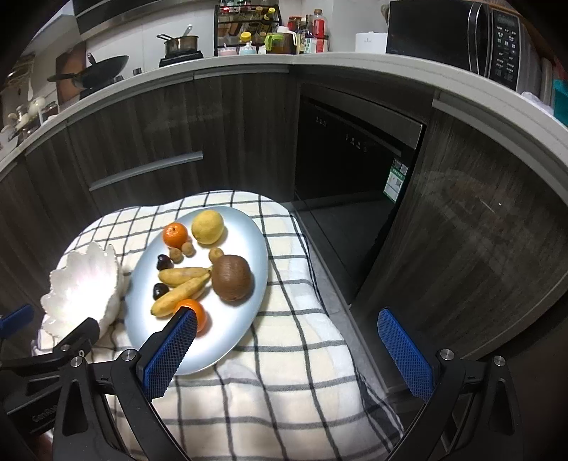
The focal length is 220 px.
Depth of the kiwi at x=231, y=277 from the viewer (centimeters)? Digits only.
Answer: 27.4
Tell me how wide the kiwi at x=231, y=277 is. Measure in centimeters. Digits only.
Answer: 5.6
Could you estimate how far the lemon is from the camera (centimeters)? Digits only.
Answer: 34.2
